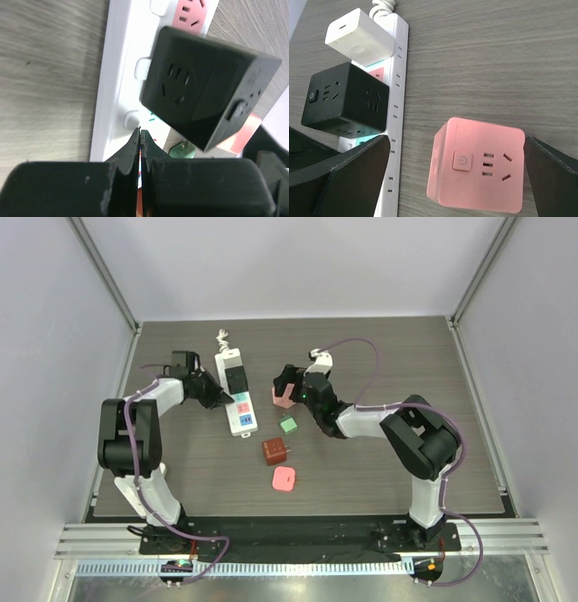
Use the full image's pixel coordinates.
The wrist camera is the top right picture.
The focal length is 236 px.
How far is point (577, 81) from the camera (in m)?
0.211
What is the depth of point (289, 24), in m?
0.575
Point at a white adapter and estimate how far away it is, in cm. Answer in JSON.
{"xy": [359, 41], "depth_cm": 26.2}
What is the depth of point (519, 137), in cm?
17.1
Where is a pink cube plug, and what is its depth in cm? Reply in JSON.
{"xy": [478, 163], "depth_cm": 15.8}
